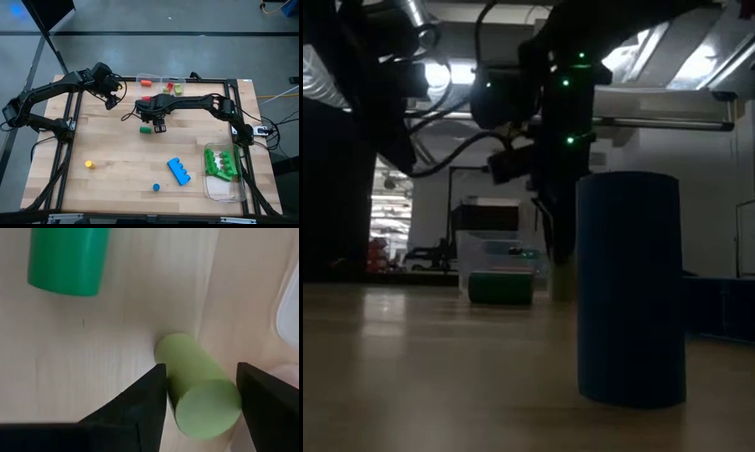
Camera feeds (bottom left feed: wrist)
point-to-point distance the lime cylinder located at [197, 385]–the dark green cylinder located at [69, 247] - 0.07 metres
